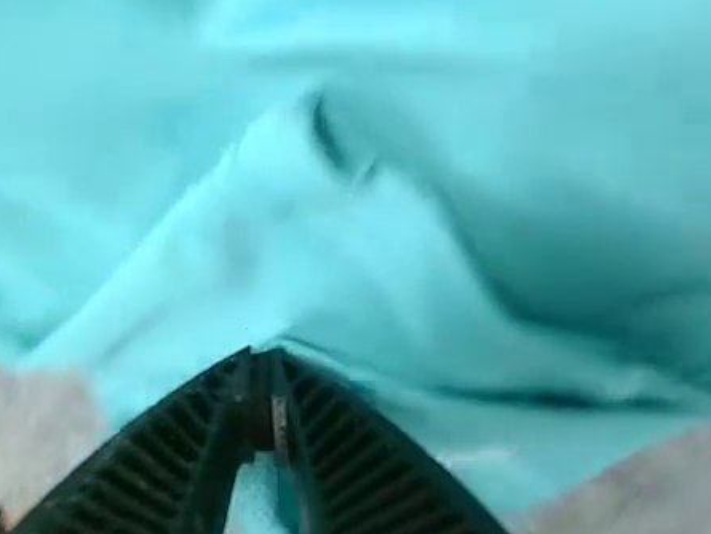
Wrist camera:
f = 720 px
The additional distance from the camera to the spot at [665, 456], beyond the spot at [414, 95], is 0.043 m.
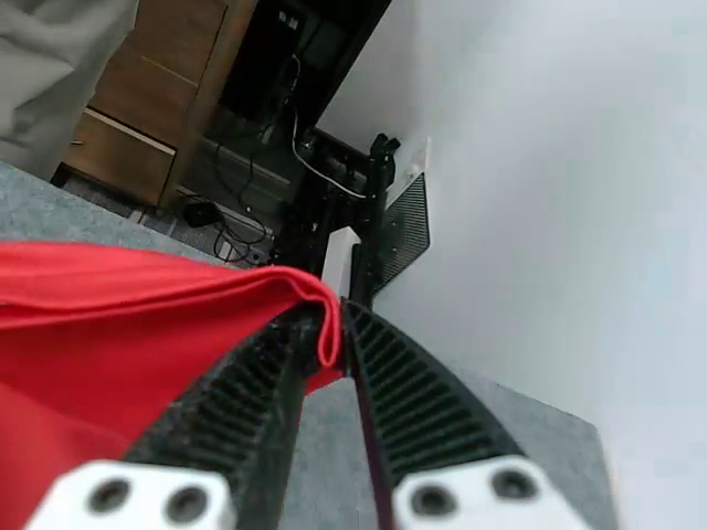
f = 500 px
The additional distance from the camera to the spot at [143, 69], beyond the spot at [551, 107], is 0.162 m.
